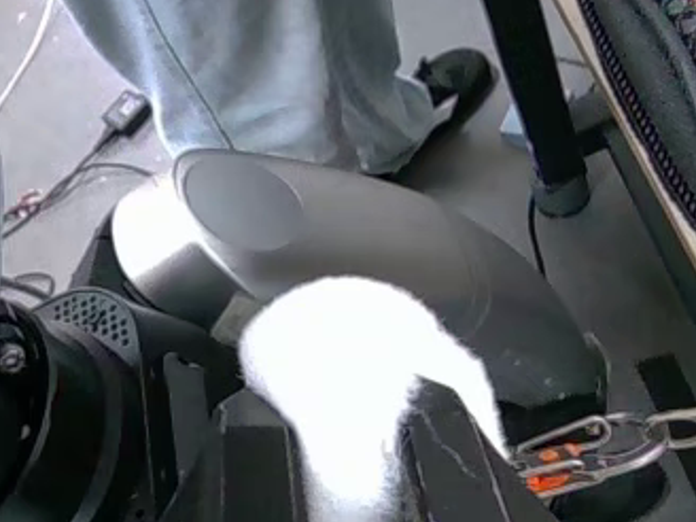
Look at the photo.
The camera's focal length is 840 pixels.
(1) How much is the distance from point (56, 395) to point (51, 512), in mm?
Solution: 26 mm
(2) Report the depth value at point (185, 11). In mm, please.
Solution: 664 mm
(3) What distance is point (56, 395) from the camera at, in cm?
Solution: 18.3 cm
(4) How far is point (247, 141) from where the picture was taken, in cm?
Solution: 77.0 cm
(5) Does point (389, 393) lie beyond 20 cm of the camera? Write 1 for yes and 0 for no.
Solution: 0
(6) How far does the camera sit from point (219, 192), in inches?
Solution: 13.1 in
